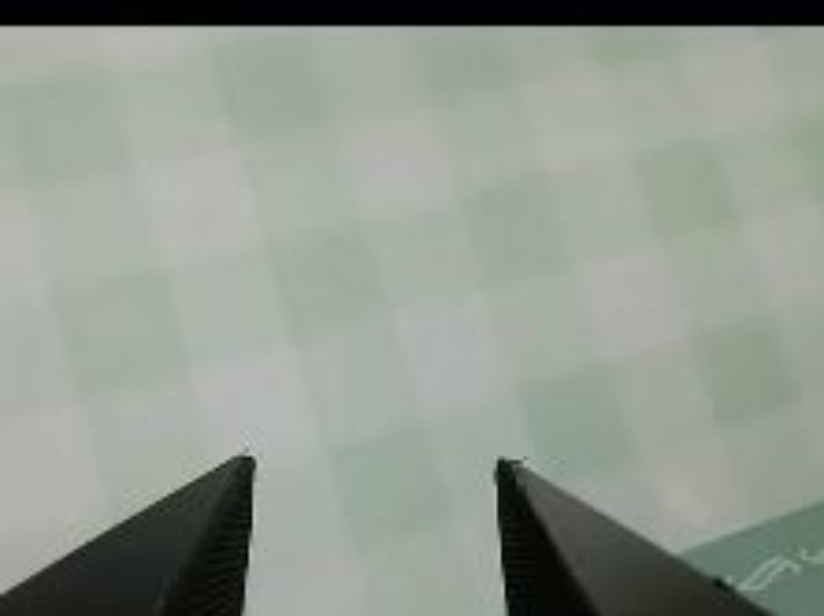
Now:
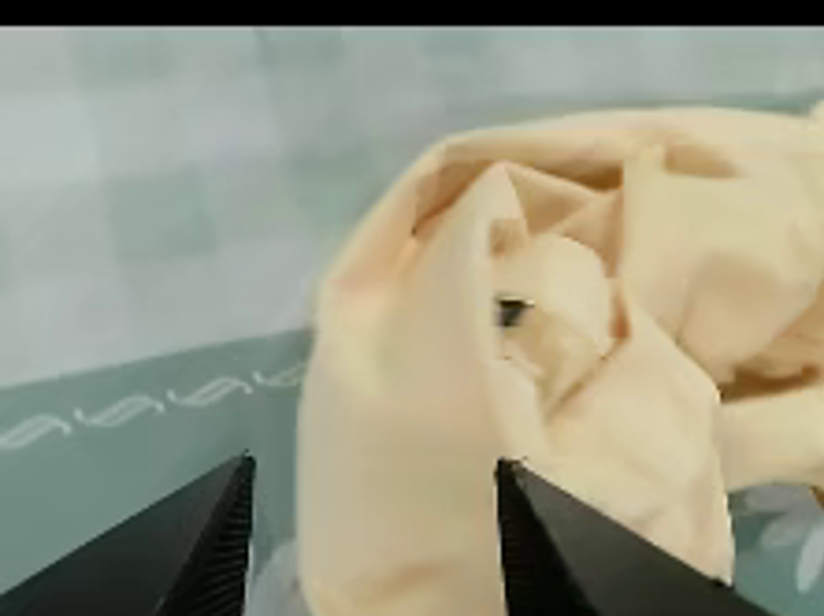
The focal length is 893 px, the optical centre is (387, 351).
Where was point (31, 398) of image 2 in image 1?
out of view
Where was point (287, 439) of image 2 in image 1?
out of view
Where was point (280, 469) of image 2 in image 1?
out of view
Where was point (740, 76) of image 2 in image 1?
out of view
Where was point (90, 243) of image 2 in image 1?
hidden
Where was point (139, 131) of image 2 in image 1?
[160, 448]
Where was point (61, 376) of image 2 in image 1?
out of view
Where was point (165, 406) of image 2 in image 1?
out of view
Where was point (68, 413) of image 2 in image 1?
out of view
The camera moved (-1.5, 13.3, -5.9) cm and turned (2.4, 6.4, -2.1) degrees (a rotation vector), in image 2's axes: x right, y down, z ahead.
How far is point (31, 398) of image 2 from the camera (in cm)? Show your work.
Match in image 1: out of view, so can't triangulate
Estimated depth: about 32.9 cm
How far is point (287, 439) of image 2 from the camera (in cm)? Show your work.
Match in image 1: out of view, so can't triangulate
Estimated depth: about 35.6 cm
